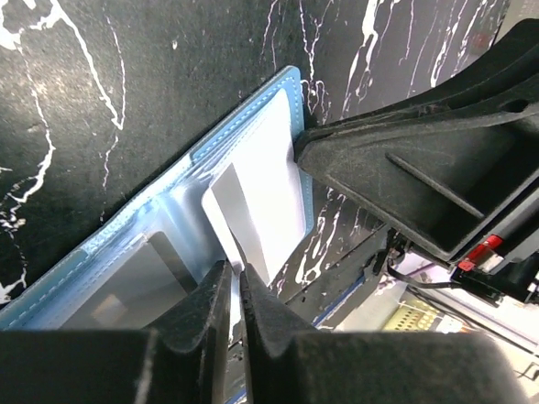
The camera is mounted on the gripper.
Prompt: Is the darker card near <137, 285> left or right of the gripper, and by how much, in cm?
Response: 3.2 cm left, approximately.

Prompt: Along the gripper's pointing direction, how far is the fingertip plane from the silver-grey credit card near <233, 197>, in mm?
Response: I'd say 11 mm.

